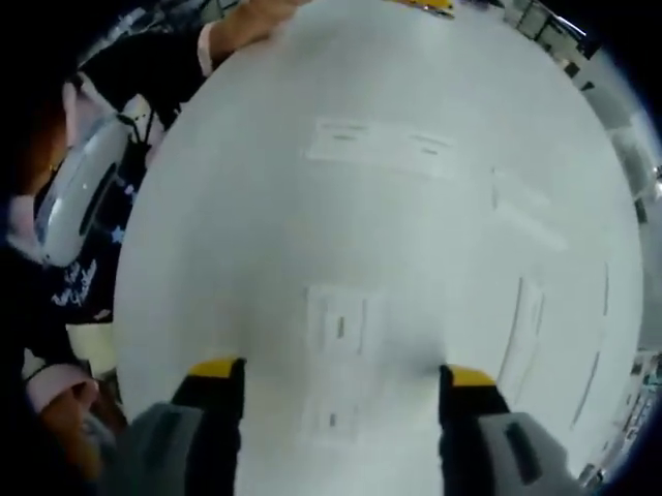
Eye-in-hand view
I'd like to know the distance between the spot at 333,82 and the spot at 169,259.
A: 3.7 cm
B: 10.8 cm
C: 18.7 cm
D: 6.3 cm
C
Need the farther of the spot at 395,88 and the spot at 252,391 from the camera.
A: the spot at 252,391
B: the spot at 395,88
B
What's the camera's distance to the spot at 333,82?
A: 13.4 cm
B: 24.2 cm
A
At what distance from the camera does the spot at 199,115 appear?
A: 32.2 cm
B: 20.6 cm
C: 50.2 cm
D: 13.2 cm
D
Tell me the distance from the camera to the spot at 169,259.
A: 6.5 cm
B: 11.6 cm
B
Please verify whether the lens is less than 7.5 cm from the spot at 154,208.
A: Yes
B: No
B
